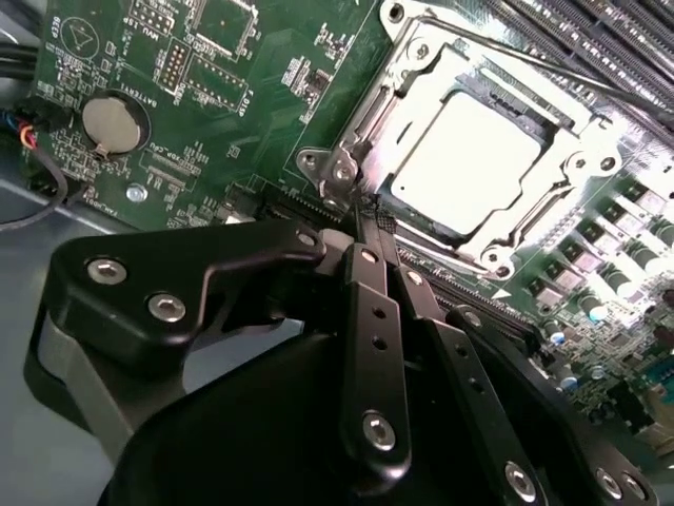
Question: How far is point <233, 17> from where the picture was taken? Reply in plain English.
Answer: The distance between the lens and point <233, 17> is 13.1 centimetres.

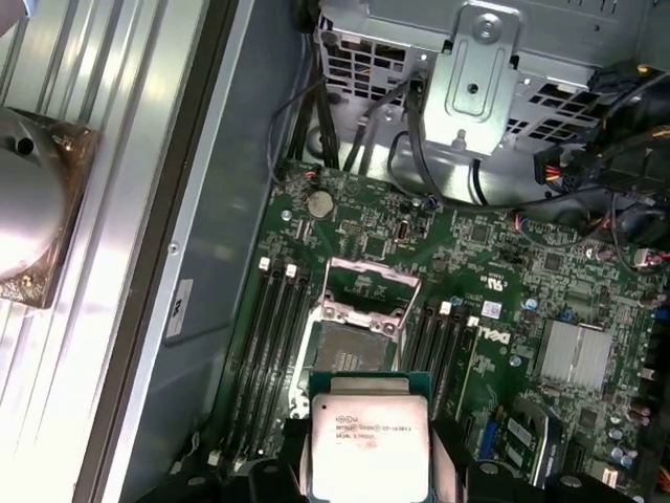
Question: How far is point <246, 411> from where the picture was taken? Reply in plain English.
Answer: The distance between the lens and point <246, 411> is 31.5 centimetres.

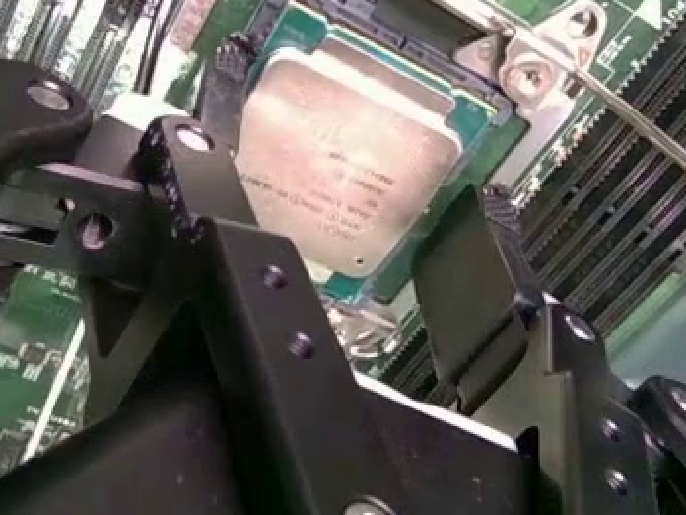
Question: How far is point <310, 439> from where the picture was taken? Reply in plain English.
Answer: The distance between the lens and point <310, 439> is 6.9 centimetres.

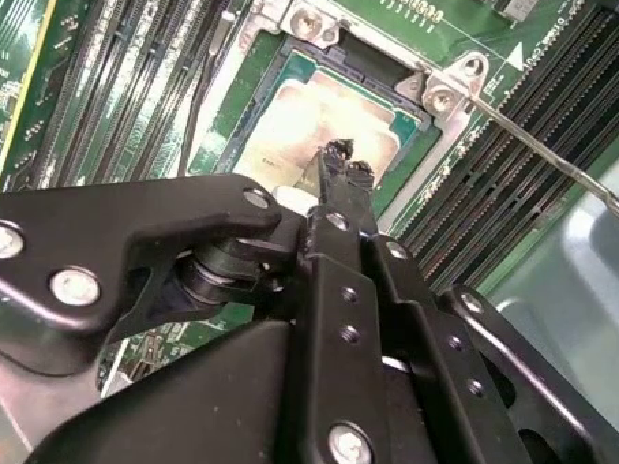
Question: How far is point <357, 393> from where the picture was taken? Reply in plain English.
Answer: The distance between the lens and point <357, 393> is 7.3 centimetres.

